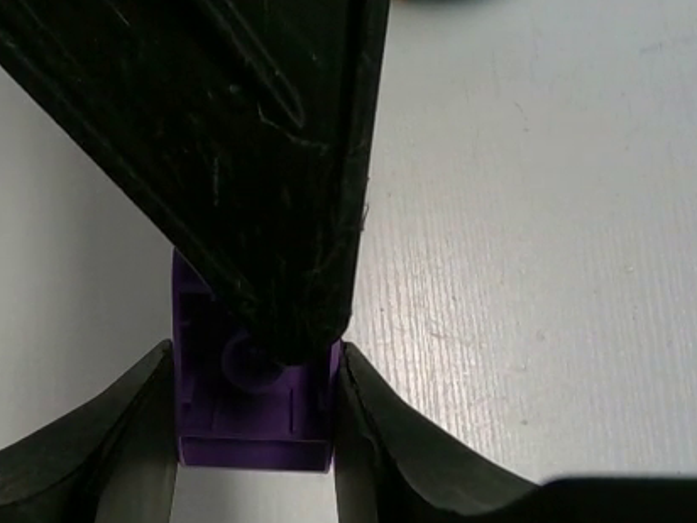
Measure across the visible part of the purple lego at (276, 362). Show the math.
Actual span ≈ 3.2 cm
Endpoints: (174, 359), (337, 365)
Span in pixels = √((337 - 174)² + (365 - 359)²) = 163 px
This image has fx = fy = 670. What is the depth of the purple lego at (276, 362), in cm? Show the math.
Depth = focal length × actual span / span in pixels = 670 × 3.2 / 163 = 13.2 cm
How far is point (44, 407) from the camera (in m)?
0.306
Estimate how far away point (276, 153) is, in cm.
9.1
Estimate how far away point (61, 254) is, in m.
0.322
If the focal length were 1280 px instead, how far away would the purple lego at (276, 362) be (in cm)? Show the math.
Depth = focal length × actual span / span in pixels = 1280 × 3.2 / 163 = 25.1 cm
